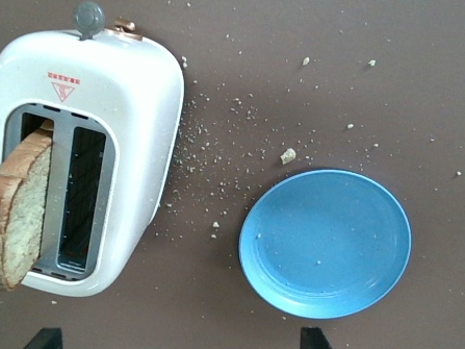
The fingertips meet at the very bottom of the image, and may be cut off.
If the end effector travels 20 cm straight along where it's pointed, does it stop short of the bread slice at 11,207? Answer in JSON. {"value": false}
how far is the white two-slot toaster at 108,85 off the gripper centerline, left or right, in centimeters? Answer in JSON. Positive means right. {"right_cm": -6.1}
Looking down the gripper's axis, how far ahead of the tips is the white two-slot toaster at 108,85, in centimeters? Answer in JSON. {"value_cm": 13.3}
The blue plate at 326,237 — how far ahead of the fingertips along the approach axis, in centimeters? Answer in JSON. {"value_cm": 31.9}
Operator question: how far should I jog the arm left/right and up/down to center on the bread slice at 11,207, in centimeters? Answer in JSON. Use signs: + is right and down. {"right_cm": -11.8, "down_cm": -3.8}
